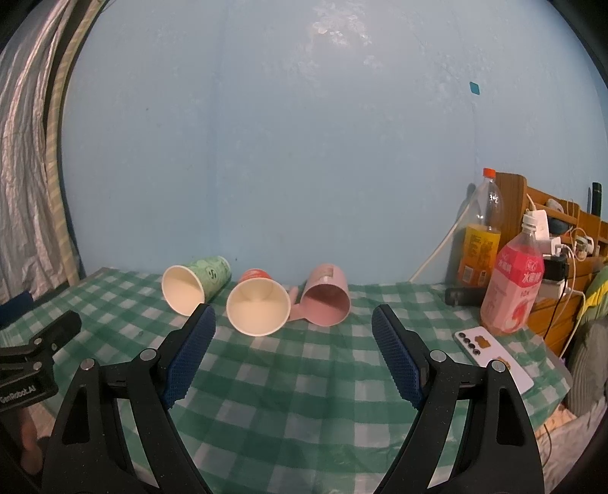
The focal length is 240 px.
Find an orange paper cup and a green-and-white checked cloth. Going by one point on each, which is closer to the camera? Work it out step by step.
Orange paper cup: at (258, 304), depth ≈ 34.5 cm
Green-and-white checked cloth: at (304, 380), depth ≈ 23.8 cm
Comparison: 23.8 < 34.5
Closer: green-and-white checked cloth
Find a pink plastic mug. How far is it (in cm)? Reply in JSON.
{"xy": [326, 301], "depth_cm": 38.1}
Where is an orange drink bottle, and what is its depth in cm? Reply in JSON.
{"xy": [479, 243], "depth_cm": 36.0}
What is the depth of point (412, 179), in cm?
40.8
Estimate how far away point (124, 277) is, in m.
0.456
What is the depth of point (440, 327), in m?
0.314
